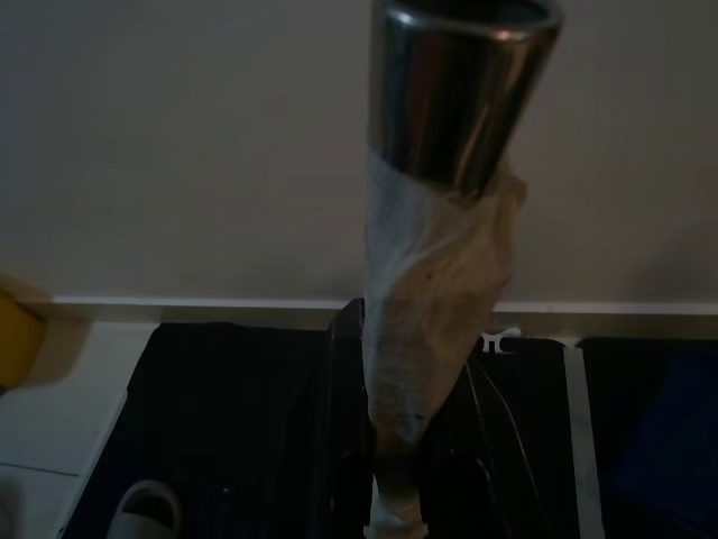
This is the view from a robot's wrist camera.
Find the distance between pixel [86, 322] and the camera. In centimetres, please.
102.8 centimetres
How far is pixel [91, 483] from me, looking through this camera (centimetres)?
81.4 centimetres
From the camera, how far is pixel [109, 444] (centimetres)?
84.7 centimetres
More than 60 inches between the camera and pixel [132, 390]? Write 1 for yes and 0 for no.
0
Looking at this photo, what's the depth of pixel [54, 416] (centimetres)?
90.5 centimetres
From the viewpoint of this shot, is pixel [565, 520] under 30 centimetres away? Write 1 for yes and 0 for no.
0
